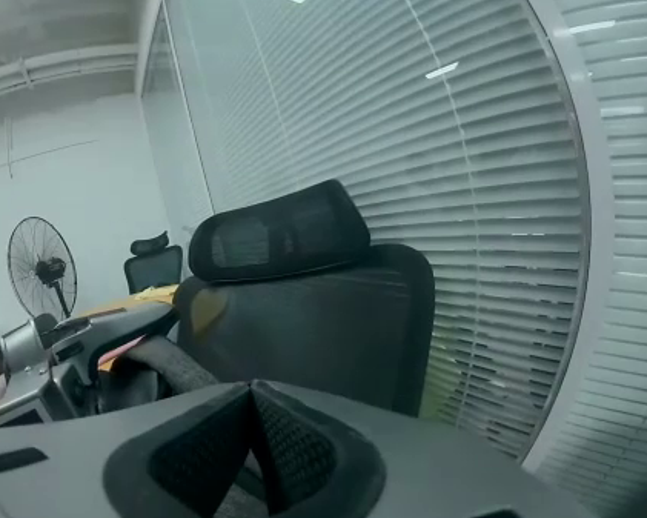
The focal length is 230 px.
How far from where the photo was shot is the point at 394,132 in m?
0.385

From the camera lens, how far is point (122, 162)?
4.724ft

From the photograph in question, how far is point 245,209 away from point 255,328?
25.1cm

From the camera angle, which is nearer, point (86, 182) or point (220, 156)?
point (220, 156)

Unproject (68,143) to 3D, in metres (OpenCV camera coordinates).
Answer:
(-2.112, -1.077, 1.109)

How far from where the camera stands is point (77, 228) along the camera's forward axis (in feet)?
4.026

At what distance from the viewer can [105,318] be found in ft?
0.400

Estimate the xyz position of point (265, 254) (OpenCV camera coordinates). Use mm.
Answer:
(-109, -9, 429)

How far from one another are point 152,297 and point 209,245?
730mm

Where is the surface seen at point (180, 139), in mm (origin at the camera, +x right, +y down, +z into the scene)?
(-715, -655, 989)

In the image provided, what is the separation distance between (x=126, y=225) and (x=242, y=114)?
5.475ft

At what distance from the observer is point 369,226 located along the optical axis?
478 millimetres

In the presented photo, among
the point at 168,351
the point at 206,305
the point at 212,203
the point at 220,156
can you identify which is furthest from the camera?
the point at 212,203

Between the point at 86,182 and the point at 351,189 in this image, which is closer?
the point at 351,189

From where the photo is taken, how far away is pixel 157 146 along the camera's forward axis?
4.466 ft

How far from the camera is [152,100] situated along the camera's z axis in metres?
1.171

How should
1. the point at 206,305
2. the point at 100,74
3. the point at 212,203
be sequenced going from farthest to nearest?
the point at 100,74 > the point at 212,203 > the point at 206,305

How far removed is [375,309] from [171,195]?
5.418 feet

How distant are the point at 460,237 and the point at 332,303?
0.763 ft

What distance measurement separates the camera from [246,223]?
0.452 metres

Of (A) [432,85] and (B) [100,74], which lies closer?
(A) [432,85]

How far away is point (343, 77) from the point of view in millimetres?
397

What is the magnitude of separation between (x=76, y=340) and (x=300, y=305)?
1.085 feet
